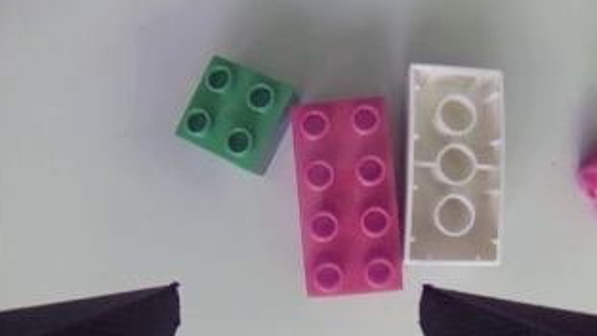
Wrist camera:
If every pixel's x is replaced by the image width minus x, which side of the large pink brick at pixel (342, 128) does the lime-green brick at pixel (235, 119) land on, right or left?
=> Right
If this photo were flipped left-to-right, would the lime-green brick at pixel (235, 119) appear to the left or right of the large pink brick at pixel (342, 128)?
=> Right
